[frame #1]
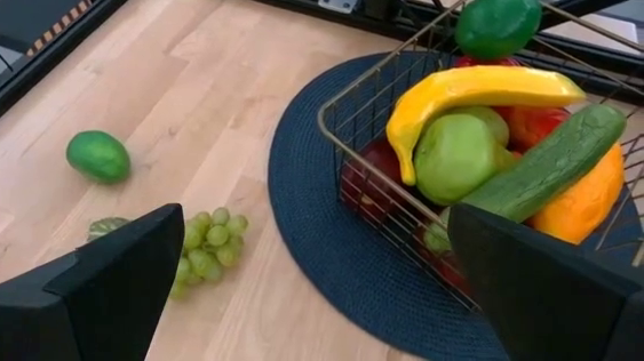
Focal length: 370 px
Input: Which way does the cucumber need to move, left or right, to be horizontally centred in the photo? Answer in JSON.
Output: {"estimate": "left"}
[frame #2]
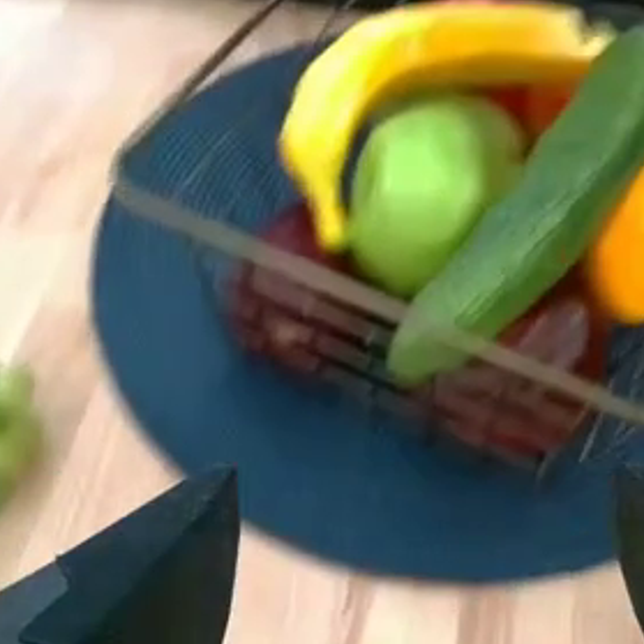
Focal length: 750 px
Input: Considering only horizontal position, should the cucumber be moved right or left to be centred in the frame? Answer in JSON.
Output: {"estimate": "left"}
